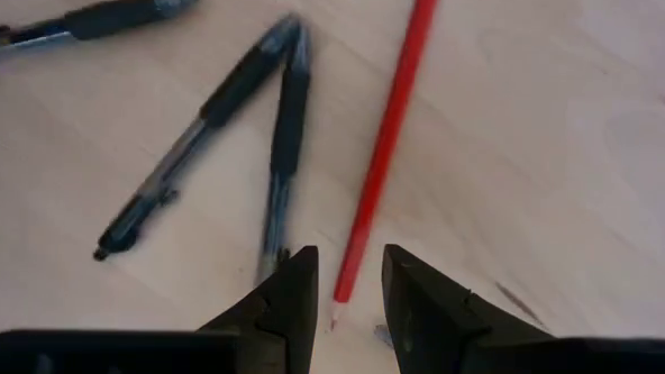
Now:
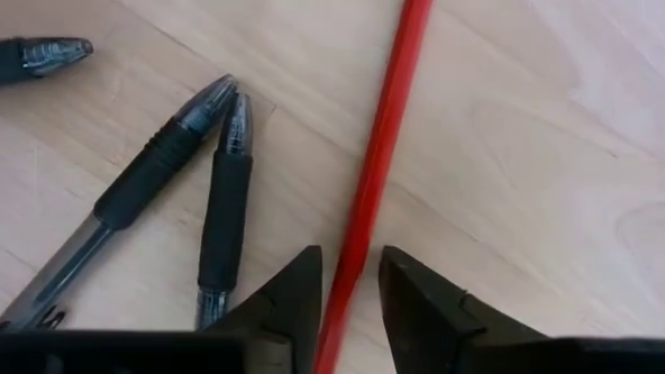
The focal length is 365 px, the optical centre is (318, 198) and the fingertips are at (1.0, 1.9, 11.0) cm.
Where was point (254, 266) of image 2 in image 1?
[310, 157]
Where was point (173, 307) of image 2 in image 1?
[251, 189]
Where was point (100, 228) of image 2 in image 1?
[203, 127]
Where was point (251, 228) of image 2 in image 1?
[308, 128]
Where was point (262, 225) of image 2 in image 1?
[316, 125]
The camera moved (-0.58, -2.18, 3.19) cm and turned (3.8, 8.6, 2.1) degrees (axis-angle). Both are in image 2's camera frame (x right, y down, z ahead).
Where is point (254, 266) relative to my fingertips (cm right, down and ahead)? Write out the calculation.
Match in image 1: (310, 157)
Lens distortion: small
With the camera's turn undone = (310, 157) rotated by (-3.8, -8.6, -2.1) degrees = (254, 182)
Parallax in y = 182 - 266 = -84 px
Pixels from centre = 182 - 198 = -16 px
Depth = (focal length × move down - pixels from centre × move ahead) / parallax = (365 × (-2.18) - (-16) × 3.19) / (-84) = (-795.7 - (-51.04)) / (-84) = -744.66 / (-84) = 8.9 cm
Right of the camera = (x - centre x) × depth / focal length = (254 - 318) × 8.9 / 365 = -1.6 cm
Down from the camera = (y - centre y) × depth / focal length = (266 - 198) × 8.9 / 365 = 1.7 cm
From the fingertips = (right, down, depth) - fingertips = (-1.6, 1.7, 8.9) - (1.0, 1.9, 11.0) = (-2.6, -0.2, -2.1) cm
Would closing now pinch that exact spot? maybe
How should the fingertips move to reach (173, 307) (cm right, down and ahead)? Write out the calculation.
Match in image 1: (251, 189)
Lens distortion: small
With the camera's turn undone = (251, 189) rotated by (-3.8, -8.6, -2.1) degrees = (192, 217)
Parallax in y = 217 - 307 = -90 px
Pixels from centre = 217 - 198 = 19 px
Depth = (focal length × move down - pixels from centre × move ahead) / parallax = (365 × (-2.18) - 19 × 3.19) / (-90) = (-795.7 - 60.61) / (-90) = -856.31 / (-90) = 9.5 cm
Right of the camera = (x - centre x) × depth / focal length = (173 - 318) × 9.5 / 365 = -3.8 cm
Down from the camera = (y - centre y) × depth / focal length = (307 - 198) × 9.5 / 365 = 2.8 cm
From the fingertips = (right, down, depth) - fingertips = (-3.8, 2.8, 9.5) - (1.0, 1.9, 11.0) = (-4.8, 0.9, -1.5) cm
Would closing now pinch that exact spot? maybe
